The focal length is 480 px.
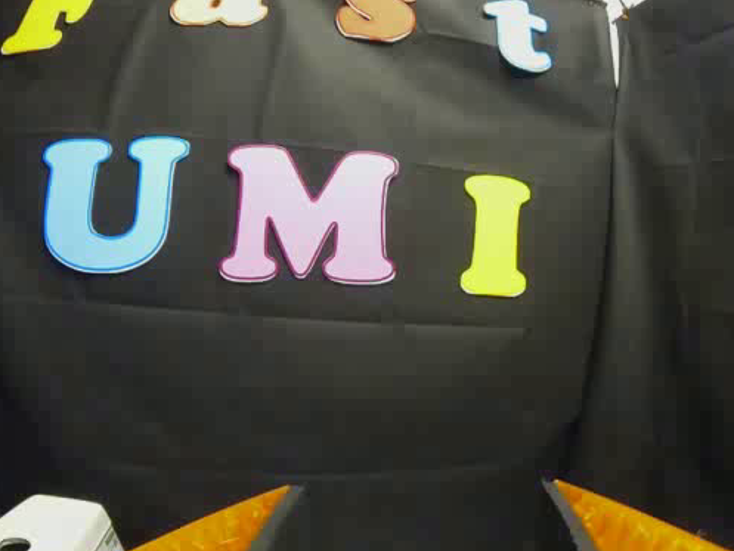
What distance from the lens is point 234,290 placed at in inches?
36.23

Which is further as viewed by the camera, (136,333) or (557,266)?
(557,266)

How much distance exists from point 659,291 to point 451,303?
1.674 feet

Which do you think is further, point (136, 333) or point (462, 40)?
point (462, 40)

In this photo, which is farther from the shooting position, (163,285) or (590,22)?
(590,22)

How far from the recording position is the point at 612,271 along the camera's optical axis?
1.121 metres

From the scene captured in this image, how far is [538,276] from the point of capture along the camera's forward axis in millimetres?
1089

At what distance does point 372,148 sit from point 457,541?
43.20 inches

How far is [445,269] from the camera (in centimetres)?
103.1

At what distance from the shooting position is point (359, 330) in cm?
97.2

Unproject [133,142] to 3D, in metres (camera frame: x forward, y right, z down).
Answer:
(0.897, -0.494, -0.316)

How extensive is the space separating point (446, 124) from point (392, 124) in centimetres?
13.3

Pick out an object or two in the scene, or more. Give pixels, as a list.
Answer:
- white tank (19, 548)

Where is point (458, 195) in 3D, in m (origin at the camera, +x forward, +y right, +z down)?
(1.055, 0.201, -0.206)

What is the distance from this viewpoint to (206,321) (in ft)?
2.956

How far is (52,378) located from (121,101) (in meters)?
0.673

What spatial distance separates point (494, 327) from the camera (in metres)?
1.051

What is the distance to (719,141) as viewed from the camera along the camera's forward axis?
830 mm
